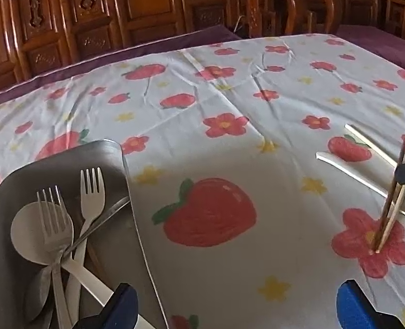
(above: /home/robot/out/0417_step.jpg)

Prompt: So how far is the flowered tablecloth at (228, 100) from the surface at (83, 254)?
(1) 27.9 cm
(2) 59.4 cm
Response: (1)

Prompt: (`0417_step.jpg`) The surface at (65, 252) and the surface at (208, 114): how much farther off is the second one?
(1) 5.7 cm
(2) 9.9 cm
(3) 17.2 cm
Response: (3)

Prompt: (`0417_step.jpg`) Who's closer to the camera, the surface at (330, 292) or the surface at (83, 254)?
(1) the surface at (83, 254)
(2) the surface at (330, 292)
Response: (2)

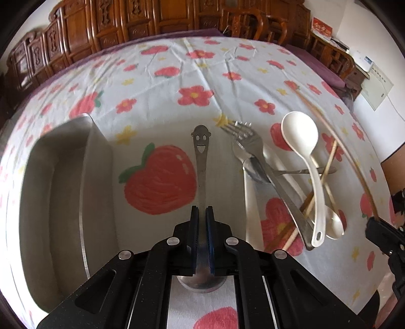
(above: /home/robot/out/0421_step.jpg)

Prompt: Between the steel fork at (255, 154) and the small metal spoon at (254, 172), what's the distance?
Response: 1.8 cm

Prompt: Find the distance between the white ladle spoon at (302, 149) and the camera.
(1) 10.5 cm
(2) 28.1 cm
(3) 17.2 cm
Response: (3)

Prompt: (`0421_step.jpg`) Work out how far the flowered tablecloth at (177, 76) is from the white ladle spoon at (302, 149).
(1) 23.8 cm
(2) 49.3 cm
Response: (1)

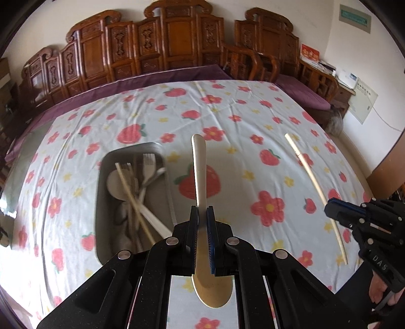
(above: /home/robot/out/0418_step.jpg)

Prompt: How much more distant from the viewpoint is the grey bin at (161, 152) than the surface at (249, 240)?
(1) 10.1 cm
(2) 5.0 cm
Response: (2)

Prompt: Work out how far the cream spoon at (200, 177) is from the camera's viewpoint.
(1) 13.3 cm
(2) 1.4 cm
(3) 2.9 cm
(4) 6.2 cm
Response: (1)

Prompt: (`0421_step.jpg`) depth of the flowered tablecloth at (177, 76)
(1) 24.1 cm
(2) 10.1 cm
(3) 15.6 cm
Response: (1)

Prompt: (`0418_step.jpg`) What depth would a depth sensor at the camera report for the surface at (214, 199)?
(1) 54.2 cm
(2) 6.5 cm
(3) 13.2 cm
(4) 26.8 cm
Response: (4)

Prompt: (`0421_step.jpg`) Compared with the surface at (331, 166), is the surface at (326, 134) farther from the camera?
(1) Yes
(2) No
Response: (1)

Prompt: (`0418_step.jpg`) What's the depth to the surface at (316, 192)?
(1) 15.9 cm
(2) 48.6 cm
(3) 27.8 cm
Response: (3)

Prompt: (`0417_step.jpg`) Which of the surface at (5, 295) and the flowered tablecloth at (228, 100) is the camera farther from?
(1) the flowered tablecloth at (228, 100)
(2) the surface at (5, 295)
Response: (1)

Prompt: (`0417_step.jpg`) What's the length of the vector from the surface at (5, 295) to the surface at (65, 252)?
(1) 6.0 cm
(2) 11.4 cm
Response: (1)

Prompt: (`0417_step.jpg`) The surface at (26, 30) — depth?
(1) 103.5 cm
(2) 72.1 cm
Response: (1)

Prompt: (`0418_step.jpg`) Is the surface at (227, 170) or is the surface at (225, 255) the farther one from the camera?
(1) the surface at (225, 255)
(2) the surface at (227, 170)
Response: (2)

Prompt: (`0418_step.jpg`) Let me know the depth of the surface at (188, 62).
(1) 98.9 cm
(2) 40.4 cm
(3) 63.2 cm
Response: (1)

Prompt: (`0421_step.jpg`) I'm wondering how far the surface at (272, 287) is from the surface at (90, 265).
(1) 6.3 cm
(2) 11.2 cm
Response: (2)

